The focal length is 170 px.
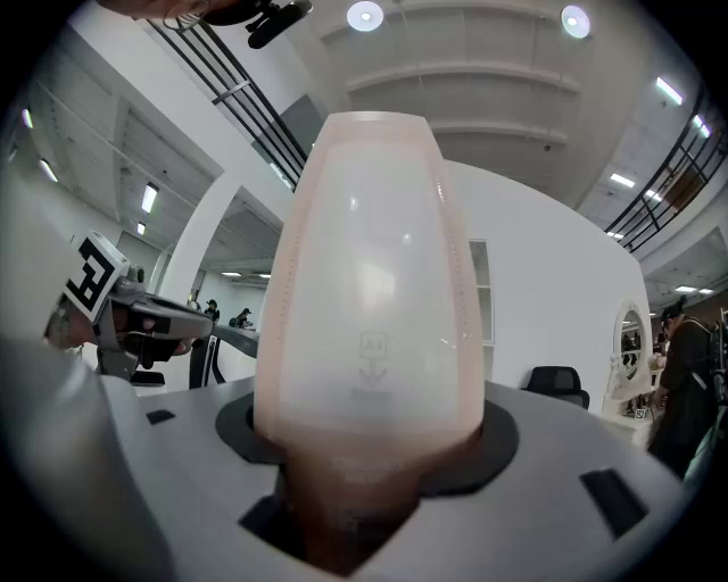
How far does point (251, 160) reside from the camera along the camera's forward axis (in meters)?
1.320

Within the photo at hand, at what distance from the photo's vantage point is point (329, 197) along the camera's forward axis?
81 millimetres

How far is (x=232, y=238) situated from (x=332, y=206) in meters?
3.385

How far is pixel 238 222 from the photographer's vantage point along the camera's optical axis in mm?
1986

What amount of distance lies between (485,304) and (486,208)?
2.797 feet

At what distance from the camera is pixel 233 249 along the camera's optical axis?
113.34 inches

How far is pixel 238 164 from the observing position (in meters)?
1.180

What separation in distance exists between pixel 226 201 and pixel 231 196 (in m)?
0.080

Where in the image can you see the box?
(370, 284)

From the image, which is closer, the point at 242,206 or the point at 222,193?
the point at 222,193

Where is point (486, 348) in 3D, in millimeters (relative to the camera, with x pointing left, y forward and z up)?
(-625, 763, -309)

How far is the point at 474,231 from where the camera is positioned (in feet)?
3.670

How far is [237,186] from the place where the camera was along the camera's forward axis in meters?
1.239

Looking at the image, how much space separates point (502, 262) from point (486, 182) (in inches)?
33.41

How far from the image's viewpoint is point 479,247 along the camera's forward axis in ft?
3.046

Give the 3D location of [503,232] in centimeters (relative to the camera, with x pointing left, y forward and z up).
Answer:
(-102.3, 104.8, 42.2)
